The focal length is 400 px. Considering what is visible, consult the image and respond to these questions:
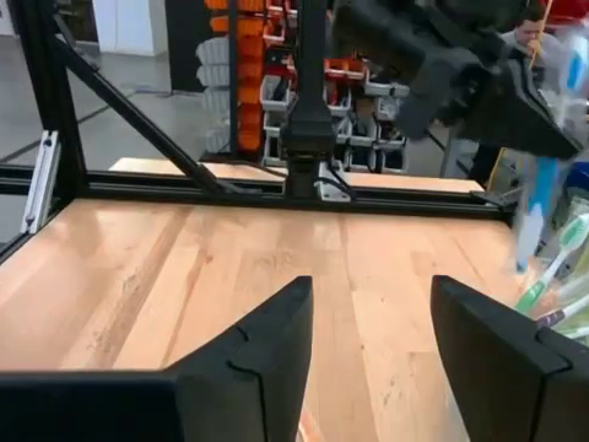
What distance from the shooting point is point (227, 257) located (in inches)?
21.02

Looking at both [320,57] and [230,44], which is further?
[230,44]

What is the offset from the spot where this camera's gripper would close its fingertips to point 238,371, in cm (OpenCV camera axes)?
(-2.9, 0.3, -4.9)

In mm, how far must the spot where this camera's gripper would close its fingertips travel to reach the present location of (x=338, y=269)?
420

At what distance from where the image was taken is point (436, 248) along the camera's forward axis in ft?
1.900

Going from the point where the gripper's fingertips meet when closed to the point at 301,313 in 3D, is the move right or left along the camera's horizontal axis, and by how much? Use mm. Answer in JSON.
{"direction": "left", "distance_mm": 20}

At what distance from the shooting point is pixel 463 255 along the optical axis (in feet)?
1.856

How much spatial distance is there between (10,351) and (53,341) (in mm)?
33

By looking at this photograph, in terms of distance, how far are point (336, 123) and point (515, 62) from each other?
1992mm

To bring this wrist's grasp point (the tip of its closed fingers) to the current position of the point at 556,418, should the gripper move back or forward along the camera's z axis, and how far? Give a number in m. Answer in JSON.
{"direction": "back", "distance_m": 0.055}

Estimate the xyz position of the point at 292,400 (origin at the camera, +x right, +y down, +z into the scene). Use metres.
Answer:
(0.000, 0.037, 0.081)

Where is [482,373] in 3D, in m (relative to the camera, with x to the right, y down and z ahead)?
(0.037, 0.030, 0.073)

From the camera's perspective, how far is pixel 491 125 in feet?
0.843

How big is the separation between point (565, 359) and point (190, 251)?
0.518 meters

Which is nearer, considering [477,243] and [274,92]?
[477,243]

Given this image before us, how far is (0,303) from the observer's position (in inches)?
17.32

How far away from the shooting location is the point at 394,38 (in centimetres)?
28.2

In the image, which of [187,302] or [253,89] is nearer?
[187,302]

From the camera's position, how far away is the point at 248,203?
0.657m

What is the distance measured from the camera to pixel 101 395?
0.120ft

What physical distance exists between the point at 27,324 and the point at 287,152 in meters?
0.392

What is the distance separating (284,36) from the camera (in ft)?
7.157

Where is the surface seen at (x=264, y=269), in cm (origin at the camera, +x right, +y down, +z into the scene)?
(-3.7, 6.2, 51.6)

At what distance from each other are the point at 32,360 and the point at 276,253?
0.932 feet

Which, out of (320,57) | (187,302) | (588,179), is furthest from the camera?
(588,179)

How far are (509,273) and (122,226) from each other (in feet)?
1.820

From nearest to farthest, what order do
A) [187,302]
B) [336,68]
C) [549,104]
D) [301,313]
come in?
[301,313]
[549,104]
[187,302]
[336,68]
